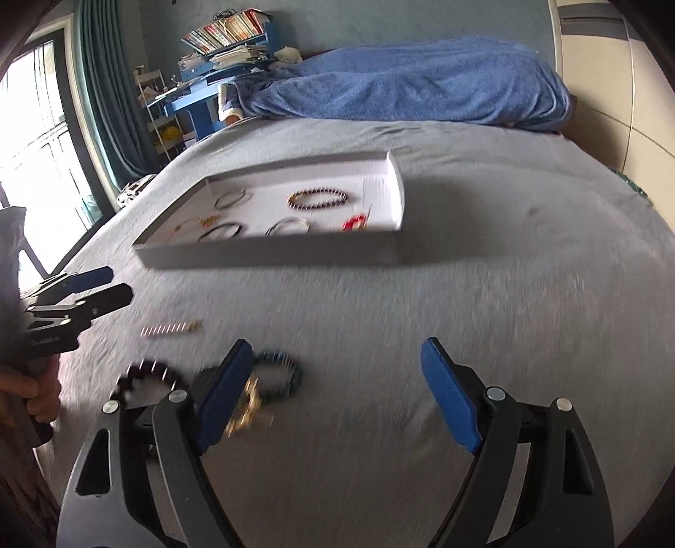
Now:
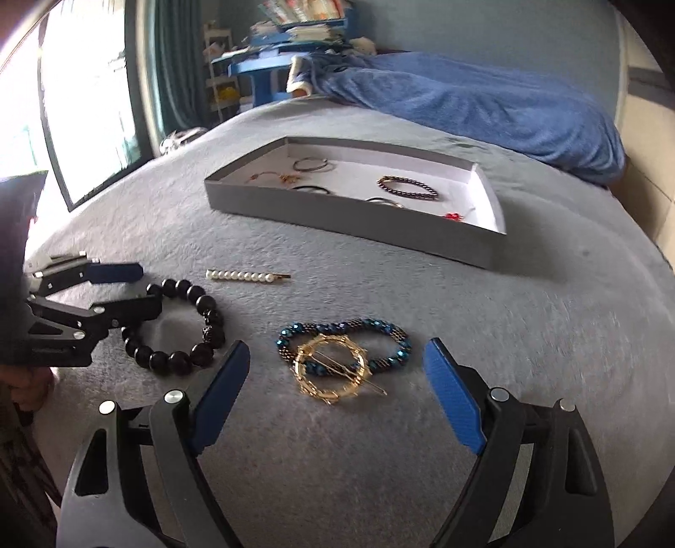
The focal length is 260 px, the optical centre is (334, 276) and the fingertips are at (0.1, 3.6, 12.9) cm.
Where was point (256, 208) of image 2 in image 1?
[178, 261]
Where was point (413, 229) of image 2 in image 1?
[311, 247]
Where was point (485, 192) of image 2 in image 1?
[397, 181]
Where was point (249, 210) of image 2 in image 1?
[175, 263]
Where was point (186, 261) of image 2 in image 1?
[129, 324]
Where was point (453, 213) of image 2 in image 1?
[359, 214]
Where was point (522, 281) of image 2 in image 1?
[443, 268]
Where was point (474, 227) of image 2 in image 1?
[366, 231]
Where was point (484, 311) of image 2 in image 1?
[389, 316]
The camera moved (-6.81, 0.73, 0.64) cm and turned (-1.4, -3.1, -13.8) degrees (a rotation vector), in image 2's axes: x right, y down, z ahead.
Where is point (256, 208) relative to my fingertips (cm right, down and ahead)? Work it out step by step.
Same point in image 1: (178, 261)
Lens distortion: too large to triangulate
Estimated depth ≈ 23.7 cm
Right of the camera ≈ -7.5 cm
Down from the camera ≈ -6.6 cm
Offset = (right, down, depth) - fingertips = (-7.5, -6.6, 23.7) - (0.1, 3.6, 12.9) = (-7.6, -10.2, 10.8) cm
Is that point where the fingertips would close? no
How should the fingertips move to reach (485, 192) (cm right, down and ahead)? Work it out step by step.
Same point in image 1: (397, 181)
Lens distortion: too large to triangulate
Estimated depth ≈ 24.6 cm
Right of the camera ≈ 17.1 cm
Down from the camera ≈ -9.5 cm
Offset = (right, down, depth) - fingertips = (17.1, -9.5, 24.6) - (0.1, 3.6, 12.9) = (17.0, -13.1, 11.7) cm
Is that point where the fingertips would close? no
